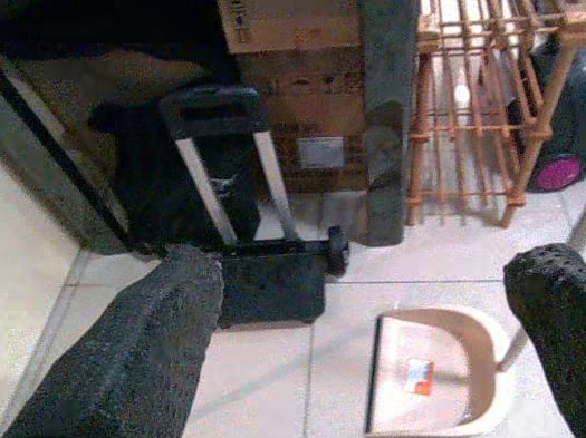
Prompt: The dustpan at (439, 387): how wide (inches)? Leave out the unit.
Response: 9.7

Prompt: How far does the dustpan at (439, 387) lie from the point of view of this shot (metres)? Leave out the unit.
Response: 0.815

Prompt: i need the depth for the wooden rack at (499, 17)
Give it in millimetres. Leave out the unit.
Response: 687

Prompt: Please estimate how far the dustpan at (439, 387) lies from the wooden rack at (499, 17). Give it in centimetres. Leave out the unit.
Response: 62.2

